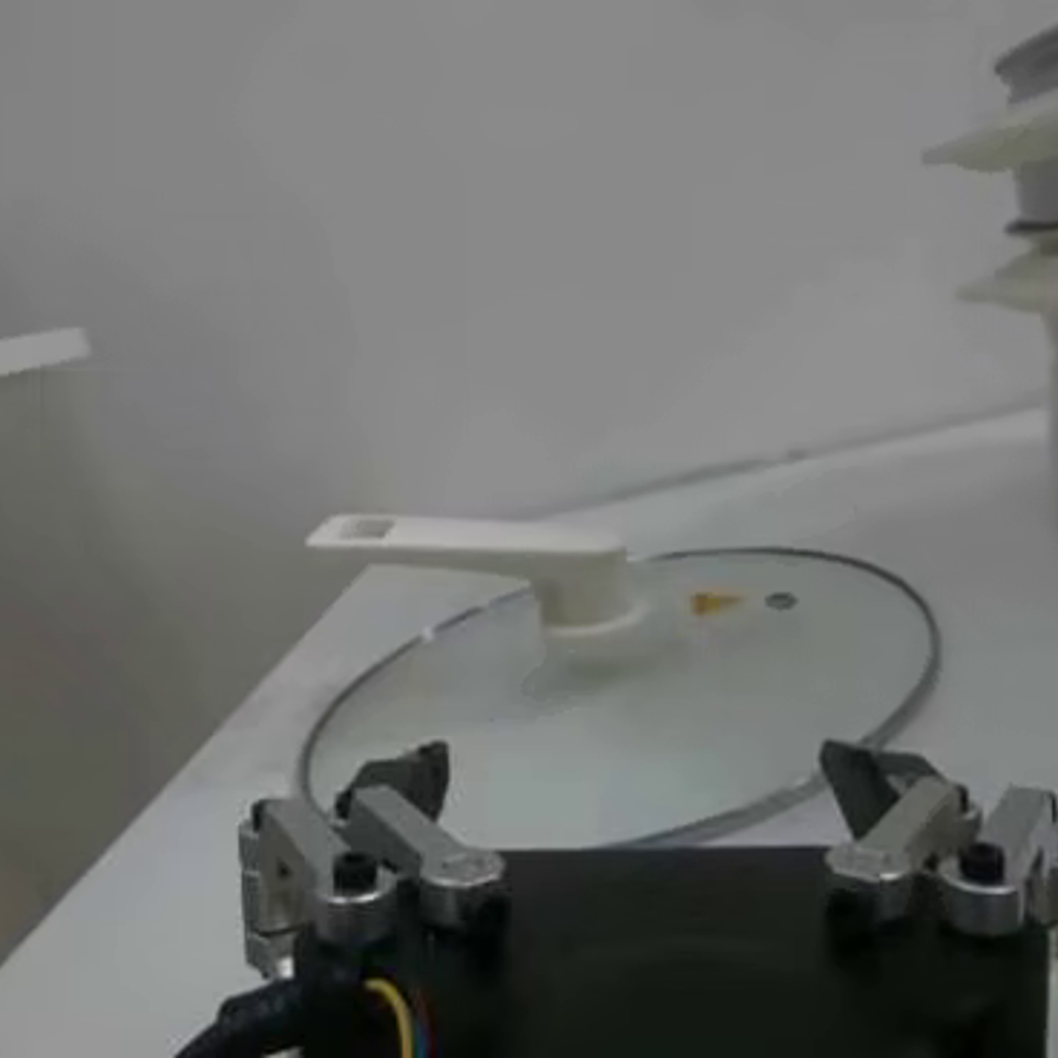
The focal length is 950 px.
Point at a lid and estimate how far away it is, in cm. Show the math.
Pixel: (642, 743)
Edges: (310, 790), (935, 634)
Span in the image = √((935 - 310)² + (790 - 634)²) = 644 px
Actual span ≈ 27.5 cm
Depth = focal length · actual span / span in the image = 950 · 27.5 / 644 = 40.6 cm
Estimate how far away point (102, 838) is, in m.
0.922
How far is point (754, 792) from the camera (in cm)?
32.5
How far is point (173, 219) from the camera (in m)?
0.725
